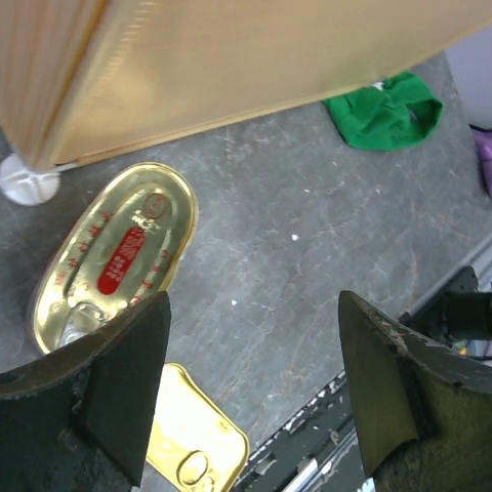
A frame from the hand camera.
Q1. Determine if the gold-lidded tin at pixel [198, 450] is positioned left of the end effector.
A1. Yes.

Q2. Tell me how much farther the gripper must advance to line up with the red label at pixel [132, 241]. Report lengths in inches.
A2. About 3.6 in, forward only.

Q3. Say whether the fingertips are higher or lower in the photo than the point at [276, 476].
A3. In the photo, the fingertips appear higher than the point at [276, 476].

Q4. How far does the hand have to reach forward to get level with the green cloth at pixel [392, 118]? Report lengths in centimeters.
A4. About 34.0 cm.

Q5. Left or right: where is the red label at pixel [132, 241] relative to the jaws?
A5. My answer: left.

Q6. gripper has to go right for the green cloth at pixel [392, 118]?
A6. Yes.

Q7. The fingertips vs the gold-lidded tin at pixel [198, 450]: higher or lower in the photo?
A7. The fingertips are higher in the photo.

